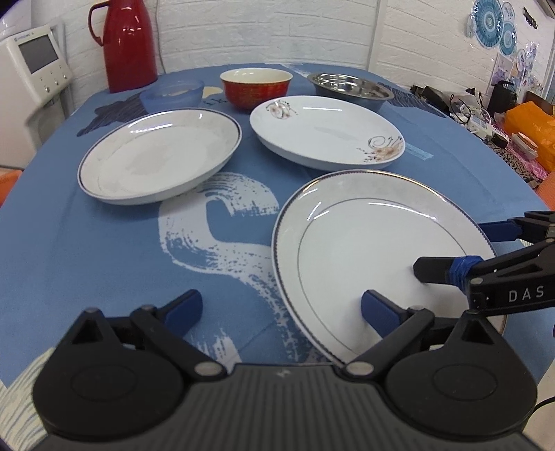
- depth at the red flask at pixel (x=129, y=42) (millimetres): 404
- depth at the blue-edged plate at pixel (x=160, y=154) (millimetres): 254
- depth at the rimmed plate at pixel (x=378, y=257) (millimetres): 181
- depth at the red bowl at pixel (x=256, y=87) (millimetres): 307
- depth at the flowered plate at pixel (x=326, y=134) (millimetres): 314
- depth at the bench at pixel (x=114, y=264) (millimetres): 166
